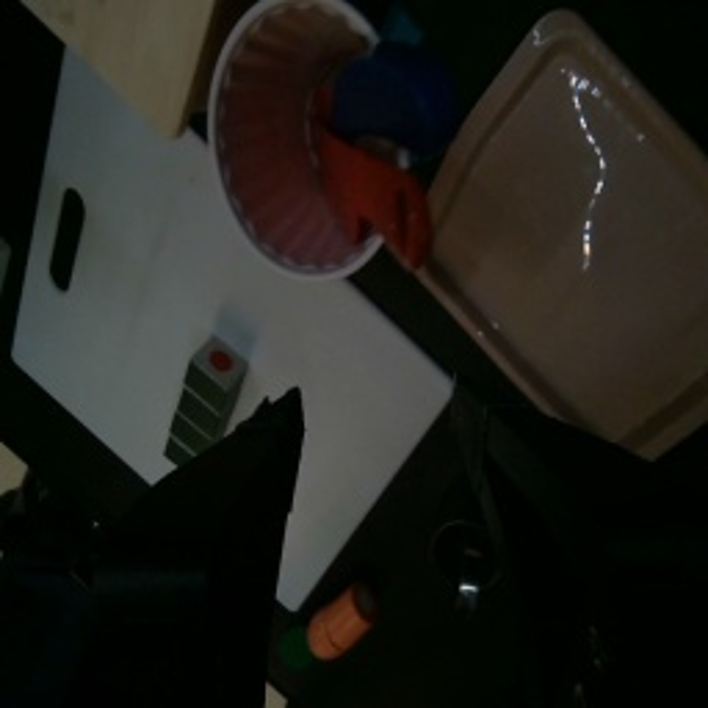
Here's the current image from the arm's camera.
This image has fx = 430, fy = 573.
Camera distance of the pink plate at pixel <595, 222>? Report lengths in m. 0.270 meters.
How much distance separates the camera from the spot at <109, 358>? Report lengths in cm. 39.8 centimeters.
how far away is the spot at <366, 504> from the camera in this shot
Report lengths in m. 0.378 meters.
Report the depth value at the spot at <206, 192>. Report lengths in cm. 32.5 centimeters.
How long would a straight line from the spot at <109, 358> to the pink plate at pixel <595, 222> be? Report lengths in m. 0.407 meters.
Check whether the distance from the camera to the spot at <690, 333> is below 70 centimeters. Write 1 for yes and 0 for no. 1
